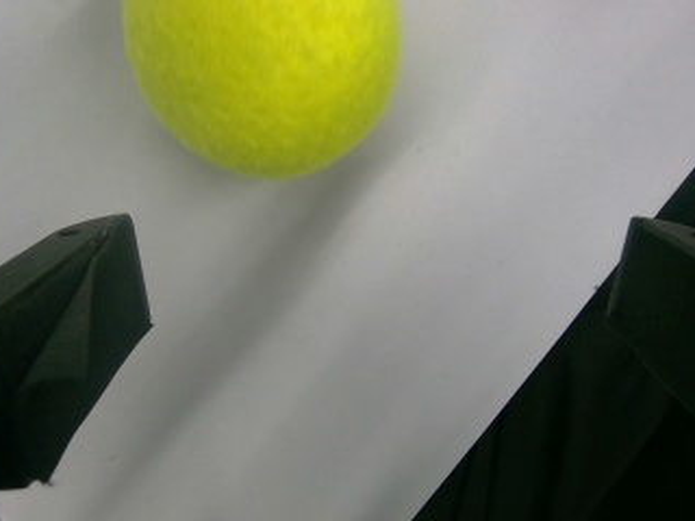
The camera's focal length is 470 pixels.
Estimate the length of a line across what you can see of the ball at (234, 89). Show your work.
Actual span ~ 5.9 cm
Edge pixels: (140, 89), (392, 89)
Apparent span = 392 - 140 = 252 px
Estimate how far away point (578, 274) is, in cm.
20.2
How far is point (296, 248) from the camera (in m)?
0.165
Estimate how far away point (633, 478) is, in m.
0.267
